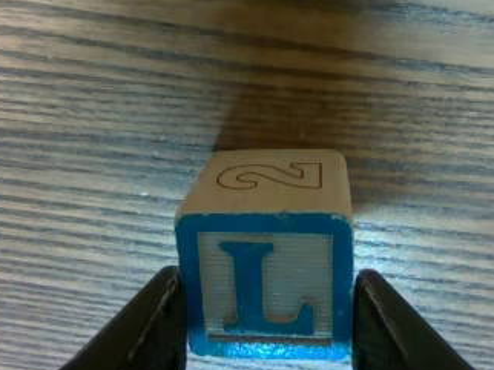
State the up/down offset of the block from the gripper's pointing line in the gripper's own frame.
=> up by 0.9 inches
